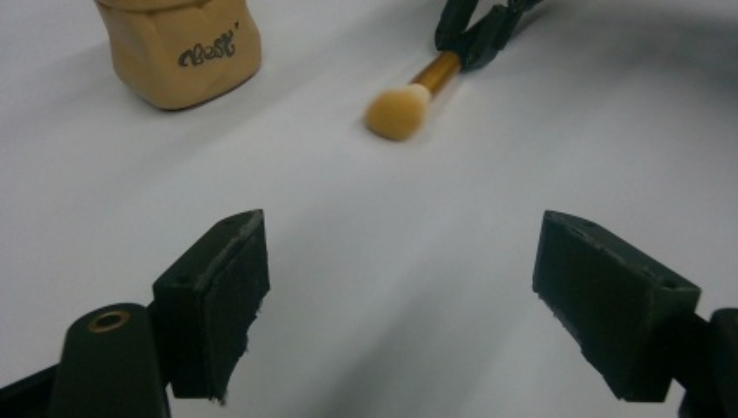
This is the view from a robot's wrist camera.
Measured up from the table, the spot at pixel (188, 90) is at 15 mm.
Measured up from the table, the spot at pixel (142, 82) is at 23 mm.
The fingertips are 67 mm off the table.
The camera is 166 mm above the table.
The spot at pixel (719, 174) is 0 mm above the table.
